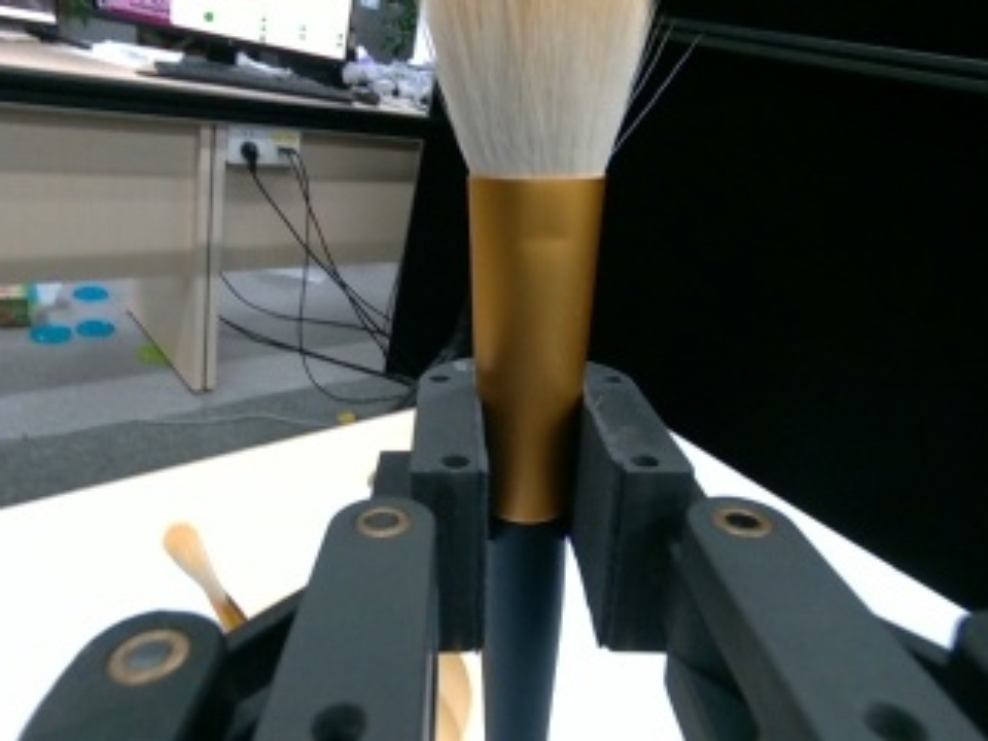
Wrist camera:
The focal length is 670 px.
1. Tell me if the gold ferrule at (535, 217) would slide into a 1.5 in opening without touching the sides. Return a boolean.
True
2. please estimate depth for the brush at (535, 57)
7.6 cm.
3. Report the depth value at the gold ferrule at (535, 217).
8.4 cm.
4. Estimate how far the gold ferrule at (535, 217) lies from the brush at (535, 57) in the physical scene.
1.8 cm.
